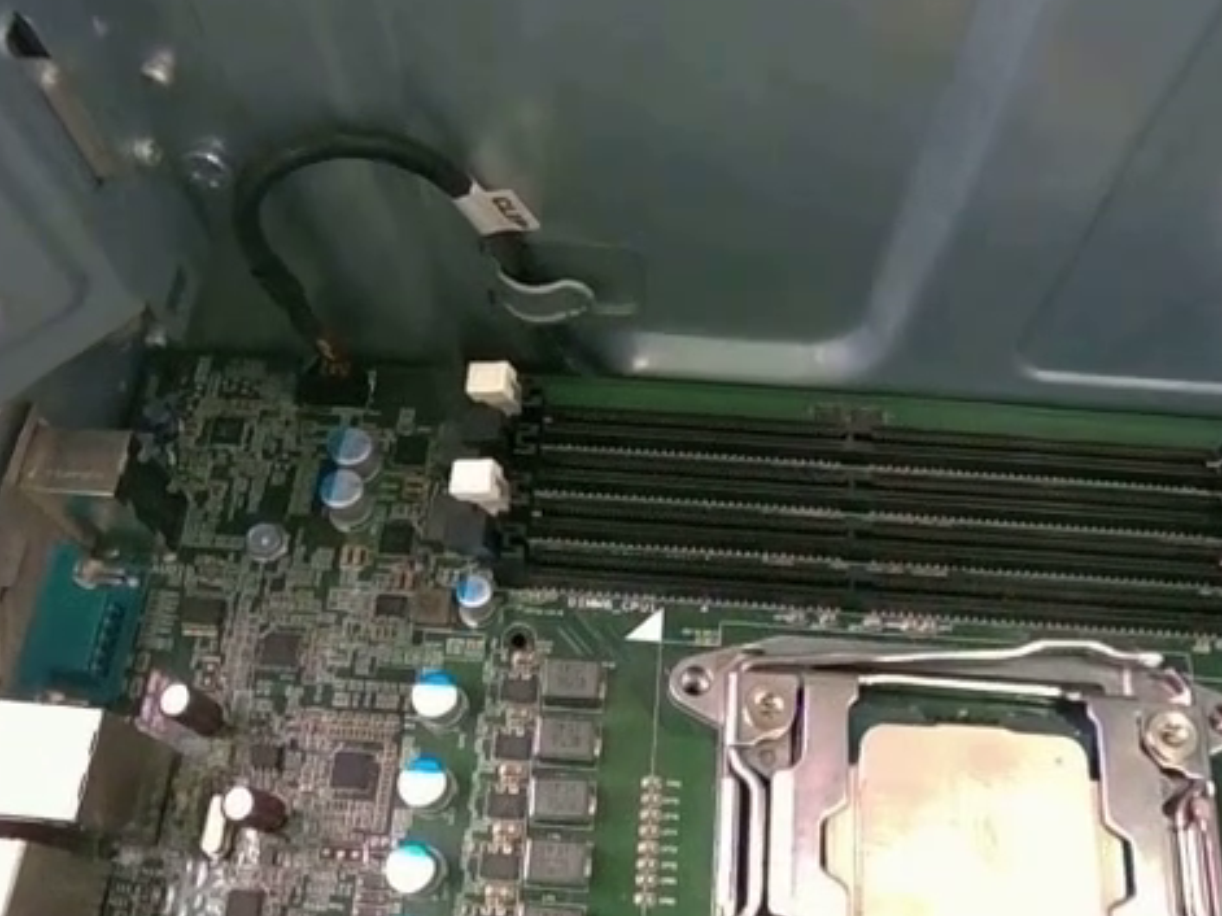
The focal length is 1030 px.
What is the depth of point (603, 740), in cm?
18.0
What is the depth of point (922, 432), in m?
0.20
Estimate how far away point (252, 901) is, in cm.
17.0
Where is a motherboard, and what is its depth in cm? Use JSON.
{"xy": [312, 735], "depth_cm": 18.1}
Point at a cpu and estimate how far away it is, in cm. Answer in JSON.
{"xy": [976, 855], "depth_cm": 16.6}
